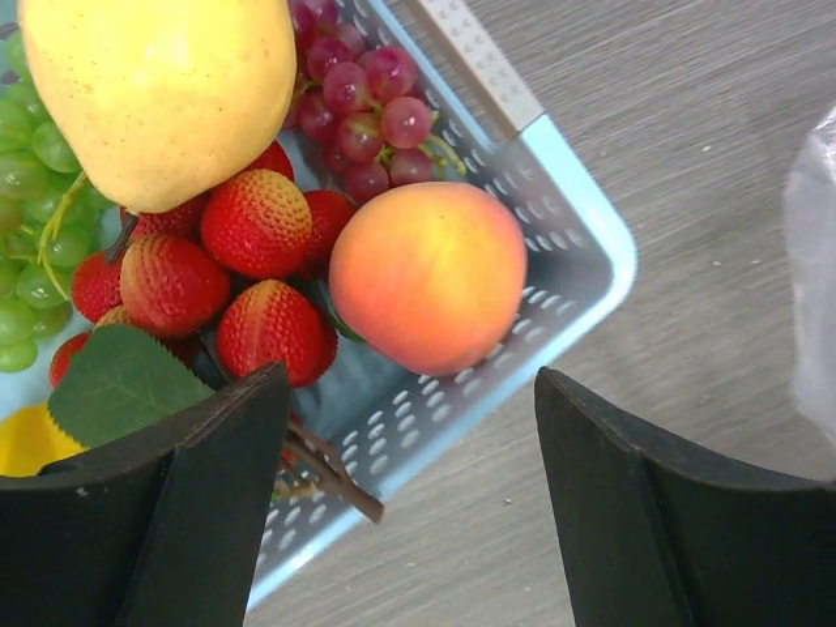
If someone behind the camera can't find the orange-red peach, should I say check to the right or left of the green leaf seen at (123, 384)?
right
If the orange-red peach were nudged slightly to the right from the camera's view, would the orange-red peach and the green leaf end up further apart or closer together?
further apart
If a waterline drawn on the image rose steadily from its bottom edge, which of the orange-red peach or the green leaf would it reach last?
the orange-red peach
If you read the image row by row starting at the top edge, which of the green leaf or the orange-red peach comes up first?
the orange-red peach
